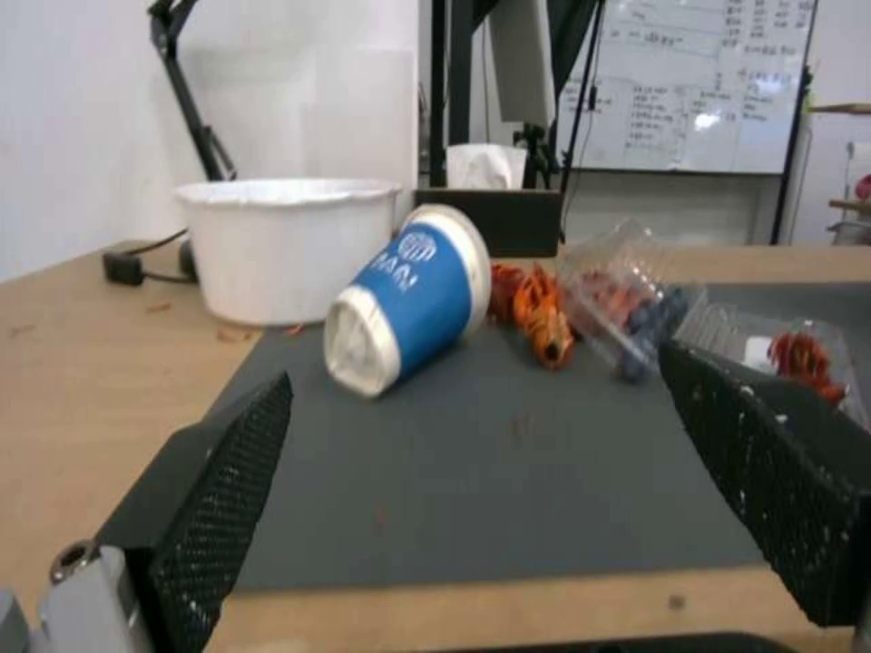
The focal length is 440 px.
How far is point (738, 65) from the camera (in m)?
2.402
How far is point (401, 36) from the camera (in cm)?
70.2
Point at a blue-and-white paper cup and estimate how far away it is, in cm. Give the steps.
Pixel: (422, 296)
Opposite edges: (366, 267), (451, 343)
Size in pixels = √((451 − 366)² + (343 − 267)²) = 114 px
Real size ≈ 8.0 cm
Distance = focal length × real size / size in pixels = 440 × 8.0 / 114 = 30.9 cm
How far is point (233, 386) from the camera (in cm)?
31.5
